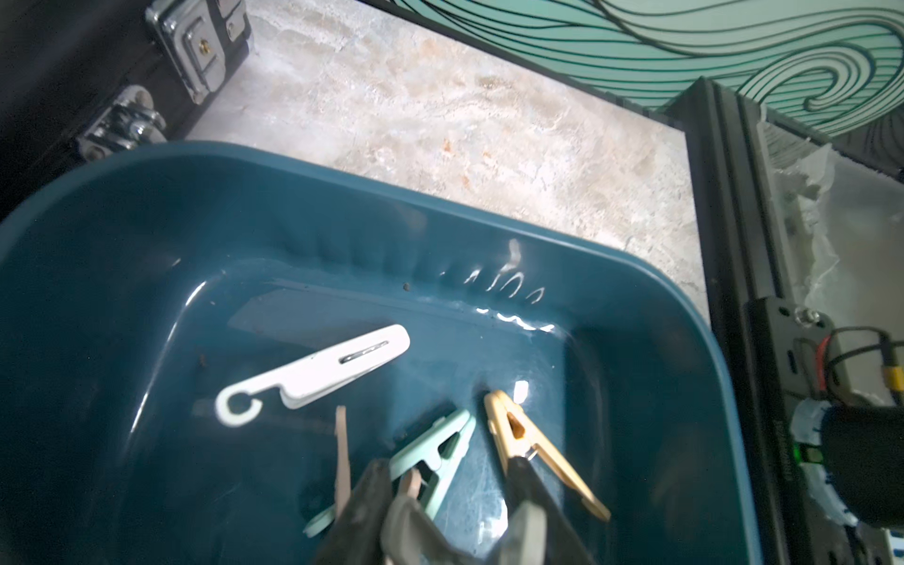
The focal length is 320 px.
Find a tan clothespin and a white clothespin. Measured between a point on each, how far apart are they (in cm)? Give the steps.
Tan clothespin: pixel (519, 436), depth ≈ 15.4 cm
White clothespin: pixel (306, 379), depth ≈ 14.1 cm
Difference across the image ≈ 10.2 cm
Depth difference = 15.4 − 14.1 = 1.3 cm
Distance = √(difference across the image² + depth difference²) = √(10.2² + 1.3²) = 10.3 cm
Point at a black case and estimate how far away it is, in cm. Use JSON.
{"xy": [76, 48], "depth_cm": 11.3}
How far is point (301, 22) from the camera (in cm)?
21.7
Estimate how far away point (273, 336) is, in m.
0.15
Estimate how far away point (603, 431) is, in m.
0.17
